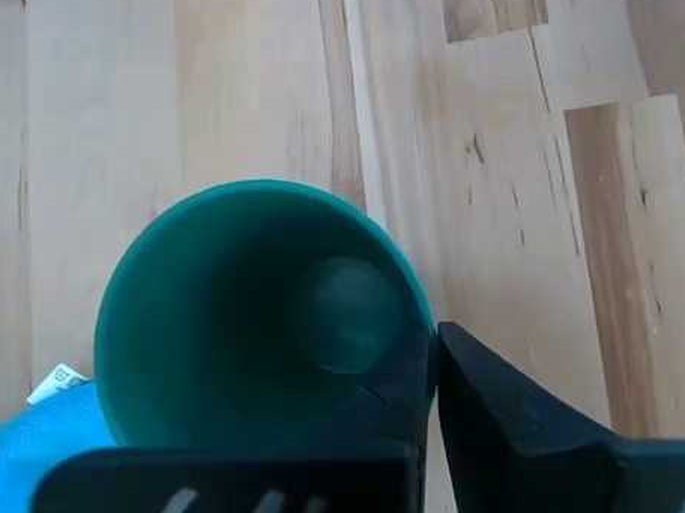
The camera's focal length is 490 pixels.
Input: Between the green cup near column 260, row 314 and the point at column 437, row 141, what's closest to the camera?
Output: green cup near column 260, row 314
Input: Please tell me the depth of the point at column 181, row 98 as seen from the camera. [centimetres]
Output: 24.8
Input: I want the one farther from the camera, the point at column 490, row 263 or the point at column 39, row 227.
Output: point at column 39, row 227
Input: Estimate depth: the point at column 313, row 144. [centimetres]
Output: 22.5
Input: Going by depth from the camera, is the point at column 335, row 183 the nearer one relative to the point at column 305, row 350?
Output: No
